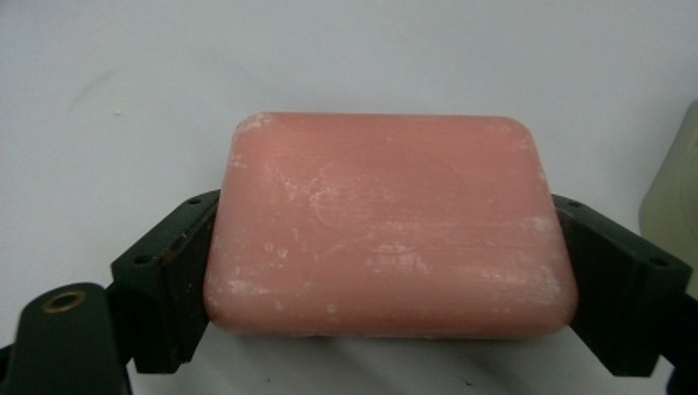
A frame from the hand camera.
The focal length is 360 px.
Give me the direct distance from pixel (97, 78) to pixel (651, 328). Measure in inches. 6.9 in
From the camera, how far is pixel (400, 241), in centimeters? 6.8 cm
